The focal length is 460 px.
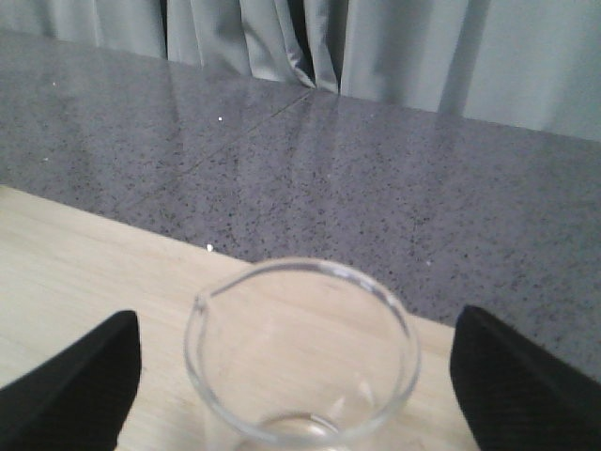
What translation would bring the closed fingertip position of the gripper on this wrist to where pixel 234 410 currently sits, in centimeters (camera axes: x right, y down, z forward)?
(-2.3, 2.9, 2.9)

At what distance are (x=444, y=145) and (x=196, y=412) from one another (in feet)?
1.039

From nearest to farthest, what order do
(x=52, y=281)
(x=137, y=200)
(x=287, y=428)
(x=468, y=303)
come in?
(x=287, y=428)
(x=52, y=281)
(x=468, y=303)
(x=137, y=200)

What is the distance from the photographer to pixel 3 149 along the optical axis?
0.334 m

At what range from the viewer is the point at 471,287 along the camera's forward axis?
0.233 meters

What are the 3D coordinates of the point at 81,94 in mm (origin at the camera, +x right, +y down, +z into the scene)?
(-214, -116, 446)

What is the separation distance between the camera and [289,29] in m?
0.479

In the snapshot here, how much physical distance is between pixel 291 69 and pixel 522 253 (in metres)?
0.336

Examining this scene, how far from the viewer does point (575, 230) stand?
286 mm

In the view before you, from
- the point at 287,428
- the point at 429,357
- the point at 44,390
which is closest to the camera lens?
the point at 44,390

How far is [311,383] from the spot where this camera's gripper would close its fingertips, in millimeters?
46

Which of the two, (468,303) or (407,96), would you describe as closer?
(468,303)

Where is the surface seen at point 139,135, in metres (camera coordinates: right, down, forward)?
(-0.132, -0.064, 0.371)

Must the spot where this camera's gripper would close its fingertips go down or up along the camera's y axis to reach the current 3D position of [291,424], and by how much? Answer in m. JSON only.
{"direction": "down", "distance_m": 0.033}

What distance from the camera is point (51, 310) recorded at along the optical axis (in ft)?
0.586

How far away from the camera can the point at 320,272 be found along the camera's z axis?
195 millimetres

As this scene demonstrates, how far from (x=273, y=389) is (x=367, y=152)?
25.0 cm

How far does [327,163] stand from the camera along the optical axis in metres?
0.349

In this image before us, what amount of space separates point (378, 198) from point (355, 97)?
21.9cm

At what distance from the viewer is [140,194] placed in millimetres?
292

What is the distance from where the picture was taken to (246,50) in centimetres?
53.8

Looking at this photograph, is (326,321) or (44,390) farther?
(326,321)

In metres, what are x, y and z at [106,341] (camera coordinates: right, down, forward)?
(-0.040, 0.026, 0.095)

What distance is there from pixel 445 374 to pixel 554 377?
0.084 m

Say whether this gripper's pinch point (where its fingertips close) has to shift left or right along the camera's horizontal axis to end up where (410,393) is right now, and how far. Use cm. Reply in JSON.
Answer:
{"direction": "right", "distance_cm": 3.3}

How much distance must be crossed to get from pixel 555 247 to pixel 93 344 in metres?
0.256

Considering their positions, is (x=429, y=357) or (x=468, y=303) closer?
(x=429, y=357)
